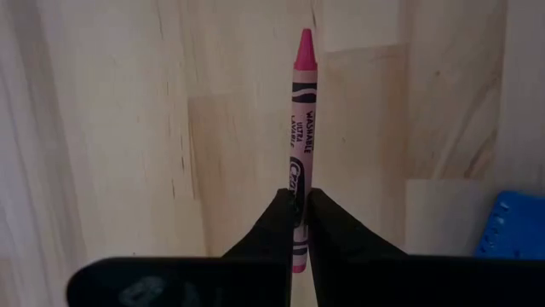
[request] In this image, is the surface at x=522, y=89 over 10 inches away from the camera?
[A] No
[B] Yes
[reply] [A]
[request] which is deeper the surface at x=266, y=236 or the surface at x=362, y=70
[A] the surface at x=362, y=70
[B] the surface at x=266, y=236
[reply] [A]
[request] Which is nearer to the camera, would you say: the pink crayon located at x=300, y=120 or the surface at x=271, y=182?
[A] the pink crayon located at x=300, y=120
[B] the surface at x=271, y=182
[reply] [A]
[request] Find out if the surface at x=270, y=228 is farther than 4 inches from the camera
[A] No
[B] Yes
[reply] [A]
